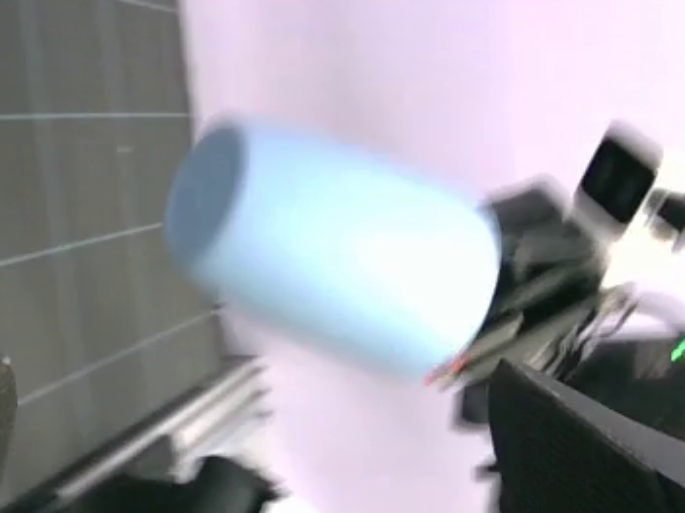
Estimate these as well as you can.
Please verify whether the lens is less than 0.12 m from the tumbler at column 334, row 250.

No.

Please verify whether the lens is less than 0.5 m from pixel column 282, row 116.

No.

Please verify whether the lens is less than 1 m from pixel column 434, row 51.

Yes.

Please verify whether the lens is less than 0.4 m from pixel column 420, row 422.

No.

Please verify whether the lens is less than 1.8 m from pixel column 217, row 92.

Yes.

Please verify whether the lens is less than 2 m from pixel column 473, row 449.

Yes.

